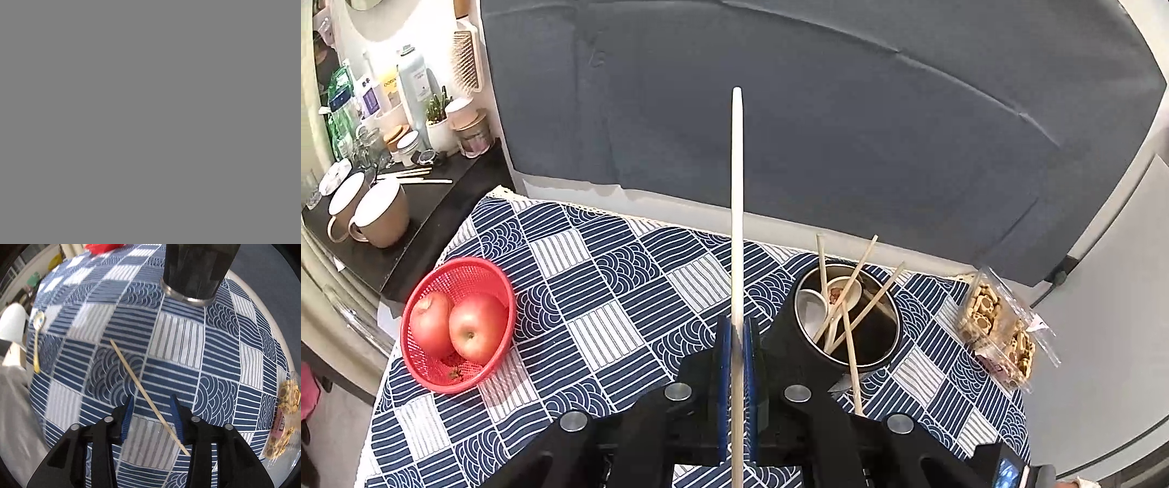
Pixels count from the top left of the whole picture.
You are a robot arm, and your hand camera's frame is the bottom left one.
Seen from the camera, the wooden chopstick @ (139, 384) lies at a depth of 14.1 centimetres.
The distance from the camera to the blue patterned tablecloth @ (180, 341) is 15.3 centimetres.
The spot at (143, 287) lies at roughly 17.7 centimetres from the camera.
